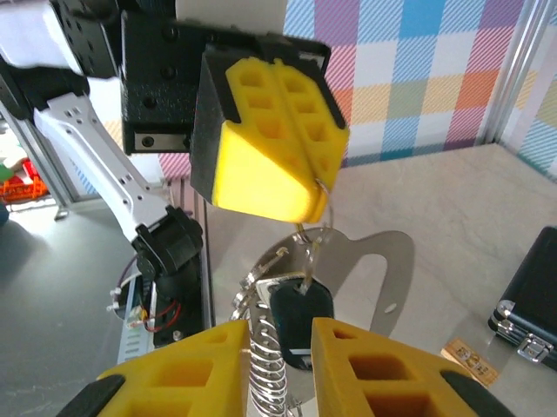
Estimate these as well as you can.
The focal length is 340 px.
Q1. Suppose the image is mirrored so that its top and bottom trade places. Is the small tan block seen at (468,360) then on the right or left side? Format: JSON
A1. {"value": "right"}

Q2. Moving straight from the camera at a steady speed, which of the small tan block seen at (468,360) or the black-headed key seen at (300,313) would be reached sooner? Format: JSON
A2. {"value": "the black-headed key"}

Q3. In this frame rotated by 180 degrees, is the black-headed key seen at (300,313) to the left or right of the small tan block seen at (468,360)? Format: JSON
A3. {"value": "right"}

